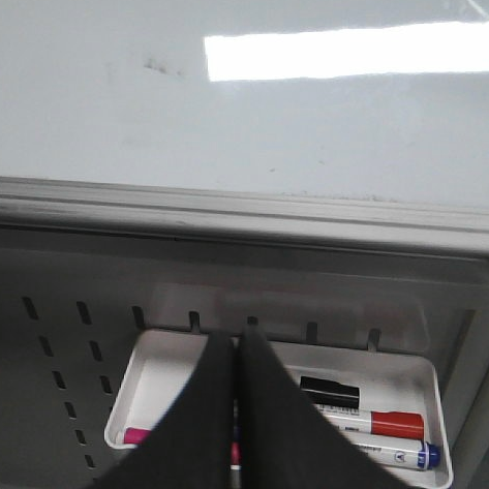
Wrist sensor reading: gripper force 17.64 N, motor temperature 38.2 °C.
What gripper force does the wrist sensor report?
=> The wrist sensor reports a gripper force of 17.64 N.
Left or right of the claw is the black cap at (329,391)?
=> right
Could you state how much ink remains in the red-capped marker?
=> The amount of ink remaining in that marker cannot be determined from the photo.
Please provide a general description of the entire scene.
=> A glossy white surface with a metal edge fills the upper part of the view, above a grey metal panel with rows of slots. Below it is a white tray holding several markers, including ones with black, red and blue caps. A dark, blurred shape, probably part of the gripper, rises from the bottom centre and hides part of the tray.
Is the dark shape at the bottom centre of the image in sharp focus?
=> No, the dark shape at the bottom centre is blurred.
